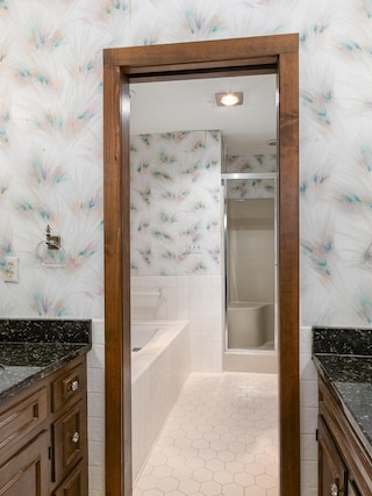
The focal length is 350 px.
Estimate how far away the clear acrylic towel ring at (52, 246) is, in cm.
158.5
